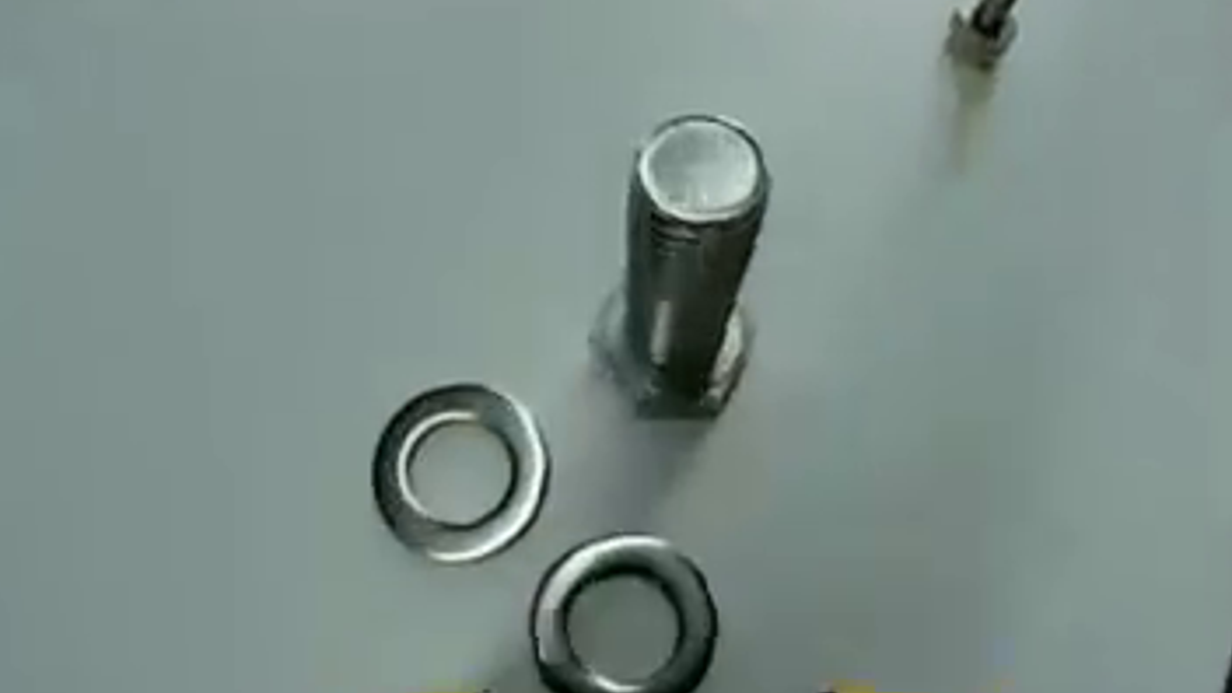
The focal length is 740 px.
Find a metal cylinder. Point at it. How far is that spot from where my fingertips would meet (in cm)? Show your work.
Where the fingertips would meet: at (627, 653), depth ≈ 12.4 cm
Metal cylinder: at (701, 183), depth ≈ 9.6 cm
Forward = object depth - fingertip depth = 9.6 - 12.4 = -2.8 cm
Right of the fingertips ≈ 1.0 cm
Down from the fingertips ≈ -7.5 cm
Distance = sqrt(forward^2 + right^2 + down^2) = sqrt((-2.8)^2 + 1.0^2 + (-7.5)^2) = 8.1 cm
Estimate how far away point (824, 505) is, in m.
0.150
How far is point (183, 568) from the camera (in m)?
0.139
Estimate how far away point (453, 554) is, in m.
0.143
